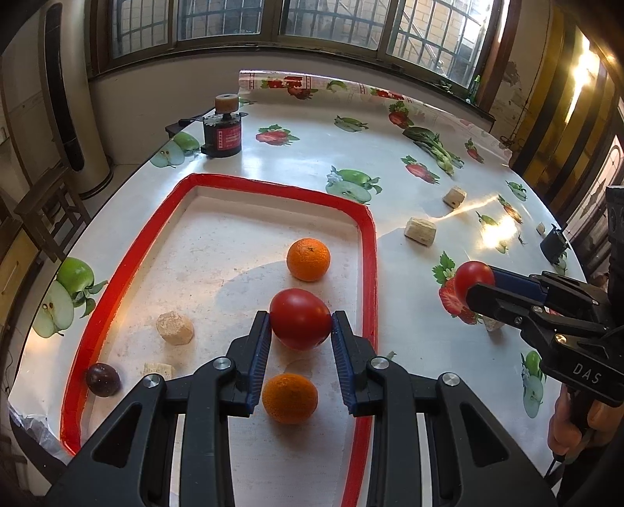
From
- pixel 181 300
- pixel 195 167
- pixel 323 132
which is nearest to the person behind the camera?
pixel 181 300

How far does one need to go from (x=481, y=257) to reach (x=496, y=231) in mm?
116

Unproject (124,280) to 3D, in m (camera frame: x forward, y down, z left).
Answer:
(0.163, 0.021, 0.148)

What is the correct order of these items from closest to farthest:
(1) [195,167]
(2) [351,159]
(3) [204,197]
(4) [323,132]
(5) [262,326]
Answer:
(5) [262,326]
(3) [204,197]
(1) [195,167]
(2) [351,159]
(4) [323,132]

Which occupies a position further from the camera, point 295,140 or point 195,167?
point 295,140

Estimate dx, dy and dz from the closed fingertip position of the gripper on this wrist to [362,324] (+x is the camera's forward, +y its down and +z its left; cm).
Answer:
(5.9, 2.2, -5.2)

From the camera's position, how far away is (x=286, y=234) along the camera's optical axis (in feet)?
0.793

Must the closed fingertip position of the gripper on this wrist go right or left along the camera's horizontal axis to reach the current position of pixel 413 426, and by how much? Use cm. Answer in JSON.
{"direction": "right", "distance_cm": 3.2}

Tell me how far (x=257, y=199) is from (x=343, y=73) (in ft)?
3.934

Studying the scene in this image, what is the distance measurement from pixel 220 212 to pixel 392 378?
0.233 meters

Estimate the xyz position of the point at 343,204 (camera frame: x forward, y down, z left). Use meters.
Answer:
(0.248, -0.054, -0.046)

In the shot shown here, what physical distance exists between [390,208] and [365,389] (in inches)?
10.56

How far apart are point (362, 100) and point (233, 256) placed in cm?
53.8

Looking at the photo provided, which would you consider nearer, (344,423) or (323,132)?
(344,423)

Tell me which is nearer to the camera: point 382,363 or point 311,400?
point 382,363

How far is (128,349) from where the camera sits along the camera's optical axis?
5.75 inches

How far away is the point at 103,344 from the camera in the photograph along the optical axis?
0.135m

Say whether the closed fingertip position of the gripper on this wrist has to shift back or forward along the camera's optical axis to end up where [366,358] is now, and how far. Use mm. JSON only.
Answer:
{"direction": "back", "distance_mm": 46}

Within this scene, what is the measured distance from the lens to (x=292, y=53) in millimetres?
934

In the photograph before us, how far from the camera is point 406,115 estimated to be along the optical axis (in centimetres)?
52.2

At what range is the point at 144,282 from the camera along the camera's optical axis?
18.6cm

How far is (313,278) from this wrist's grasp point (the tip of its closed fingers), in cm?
7.1

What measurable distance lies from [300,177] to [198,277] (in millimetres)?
191

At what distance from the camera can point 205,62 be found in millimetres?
970

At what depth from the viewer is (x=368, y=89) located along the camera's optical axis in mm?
442

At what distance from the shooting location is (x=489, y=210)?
35.6 centimetres

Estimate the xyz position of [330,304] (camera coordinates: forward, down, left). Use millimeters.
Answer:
(200, 41, -26)
